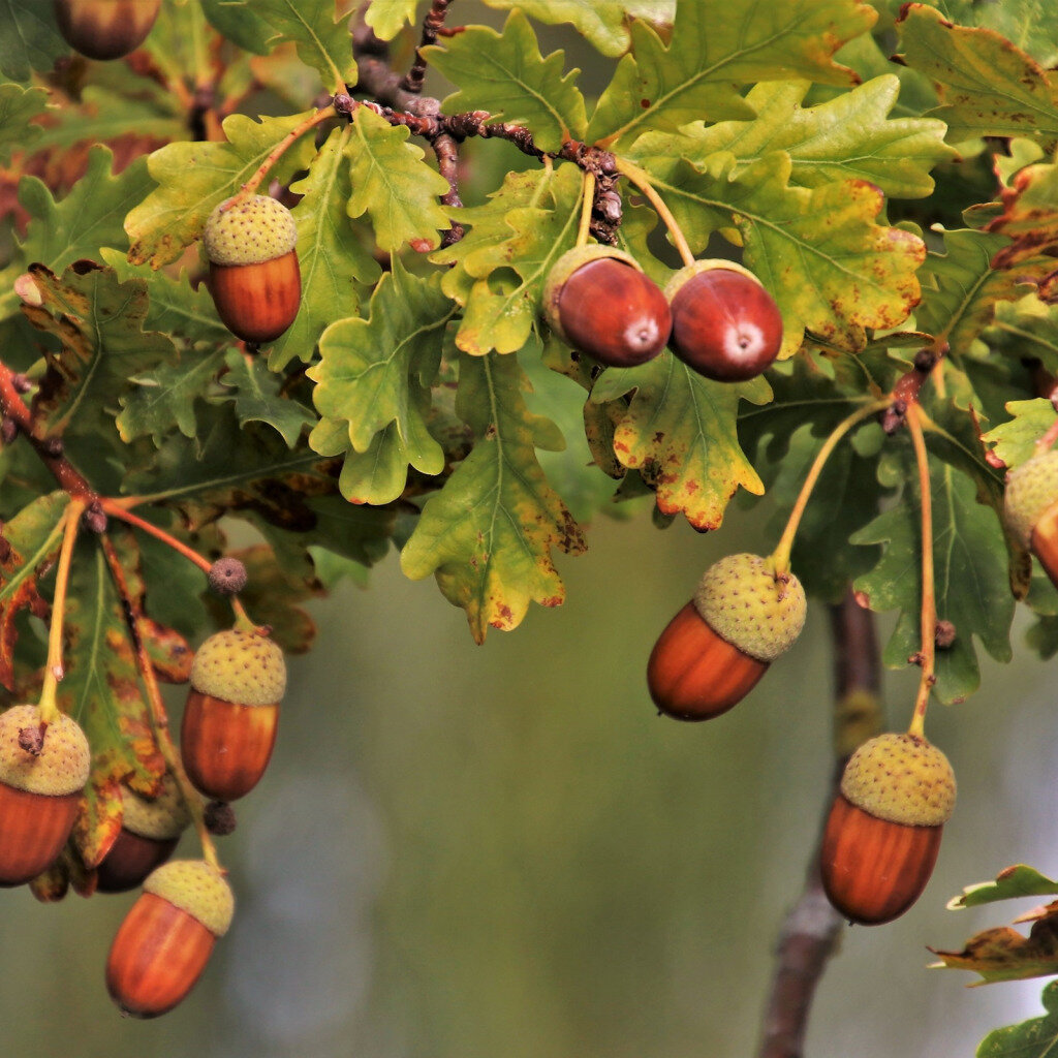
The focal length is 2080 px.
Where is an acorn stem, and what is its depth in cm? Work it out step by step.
Location: (926, 578)
Edges: (916, 403), (923, 737)
Apparent size = sqrt((923 - 916)^2 + (737 - 403)^2) = 334 px
Real size: about 5.3 cm
Distance = focal length * real size / apparent size = 2080 * 5.3 / 334 = 33.0 cm
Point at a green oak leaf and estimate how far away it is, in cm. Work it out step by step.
Location: (798, 243)
Edges: (636, 145), (910, 308)
Apparent size = sqrt((910 - 636)^2 + (308 - 145)^2) = 319 px
Real size: about 4.7 cm
Distance = focal length * real size / apparent size = 2080 * 4.7 / 319 = 30.6 cm
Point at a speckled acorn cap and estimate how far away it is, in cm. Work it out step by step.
Location: (900, 781)
Edges: (845, 765), (955, 797)
Apparent size = sqrt((955 - 845)^2 + (797 - 765)^2) = 115 px
Real size: about 1.8 cm
Distance = focal length * real size / apparent size = 2080 * 1.8 / 115 = 32.6 cm
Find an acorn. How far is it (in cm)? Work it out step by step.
Location: (885, 827)
Edges: (856, 922), (915, 736)
Apparent size = sqrt((915 - 856)^2 + (922 - 736)^2) = 195 px
Real size: about 3.0 cm
Distance = focal length * real size / apparent size = 2080 * 3.0 / 195 = 32.0 cm
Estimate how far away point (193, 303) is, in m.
0.35
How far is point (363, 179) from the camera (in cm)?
31.8
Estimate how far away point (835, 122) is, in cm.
31.2
